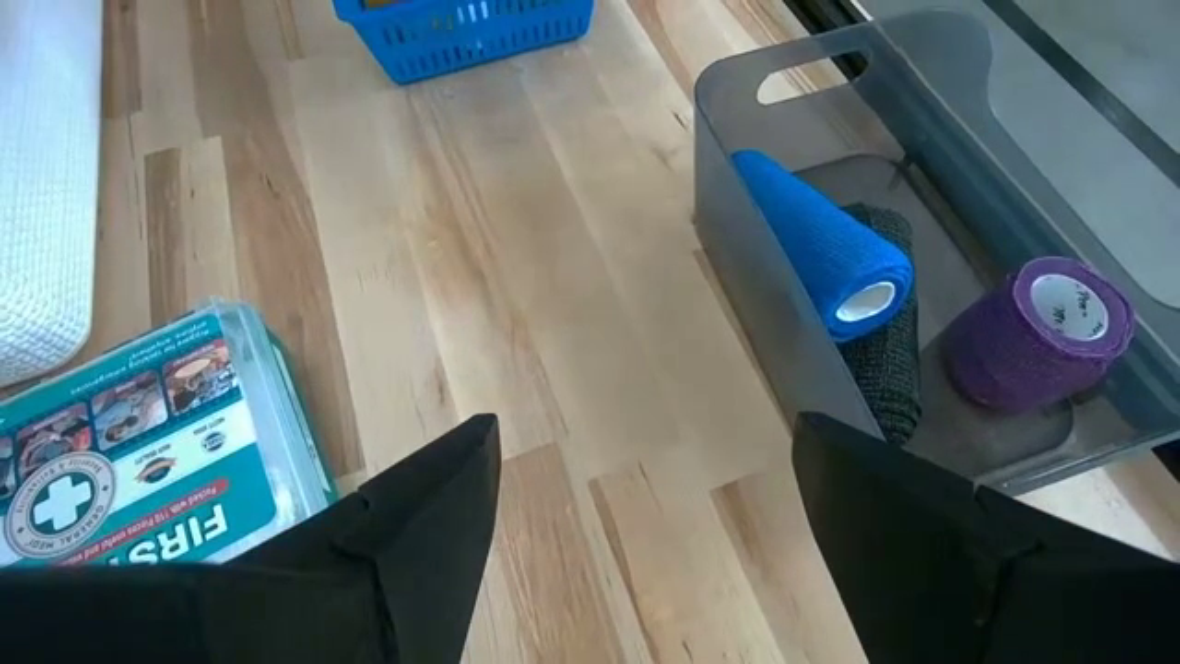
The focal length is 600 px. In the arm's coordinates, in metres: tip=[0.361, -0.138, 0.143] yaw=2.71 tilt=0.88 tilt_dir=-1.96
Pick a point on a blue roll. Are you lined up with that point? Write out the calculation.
Blue roll: pixel (821, 240)
Where the gripper would land, going straight down: (650, 569)
Error right in the picture ≈ 0.067 m
Error up in the picture ≈ 0.106 m
Picture right, in the arm's axes = (cos(yaw), sin(yaw)) = (cos(2.71), sin(2.71)) = (-0.908, 0.418)
Picture up, in the arm's axes = (-sin(yaw), cos(yaw)) = (-0.418, -0.908)
Move = error right × picture right + error up × picture up = 0.067 × (-0.908, 0.418) + 0.106 × (-0.418, -0.908) = (-0.105, -0.068) m
Goal = tip + move = (0.361, -0.138) + (-0.105, -0.068) = (0.256, -0.206) m
Length of the move = √((-0.105)² + (-0.068)²) = 0.125 m
Lined up (within 0.02 m)? 0.125 ≥ 0.02, so no
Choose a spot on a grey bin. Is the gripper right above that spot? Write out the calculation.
Grey bin: pixel (959, 111)
Where the gripper would land, going straight down: (650, 569)
Error right in the picture ≈ 0.154 m
Error up in the picture ≈ 0.198 m
Picture right, in the arm's axes = (cos(yaw), sin(yaw)) = (cos(2.71), sin(2.71)) = (-0.908, 0.418)
Picture up, in the arm's axes = (-sin(yaw), cos(yaw)) = (-0.418, -0.908)
Move = error right × picture right + error up × picture up = 0.154 × (-0.908, 0.418) + 0.198 × (-0.418, -0.908) = (-0.223, -0.115) m
Goal = tip + move = (0.361, -0.138) + (-0.223, -0.115) = (0.138, -0.253) m
Length of the move = √((-0.223)² + (-0.115)²) = 0.251 m
Lined up (within 0.02 m)? 0.251 ≥ 0.02, so no
